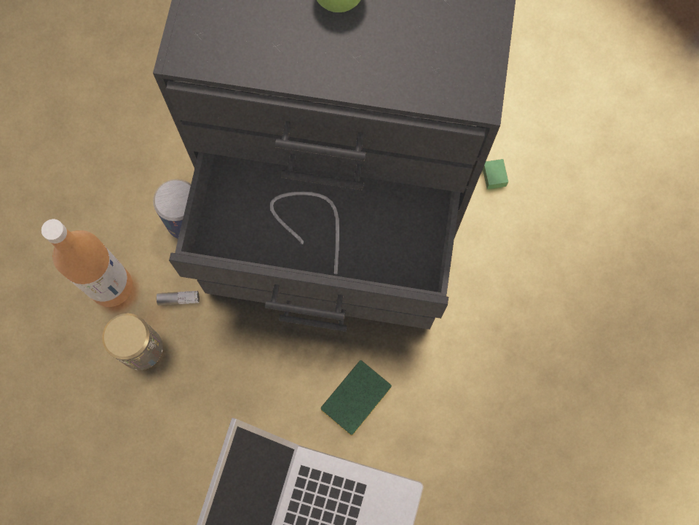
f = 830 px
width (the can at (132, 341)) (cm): 7
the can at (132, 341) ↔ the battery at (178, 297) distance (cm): 14
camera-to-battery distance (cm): 141
